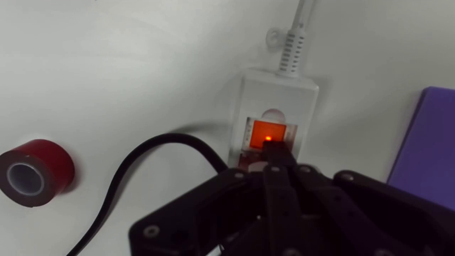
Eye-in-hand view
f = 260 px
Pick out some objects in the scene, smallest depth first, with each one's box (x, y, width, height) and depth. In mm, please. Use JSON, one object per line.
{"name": "white power strip", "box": [228, 69, 90, 101], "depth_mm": 161}
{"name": "red tape roll", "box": [0, 139, 75, 68], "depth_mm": 209}
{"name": "purple box", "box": [388, 87, 67, 123], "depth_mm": 210}

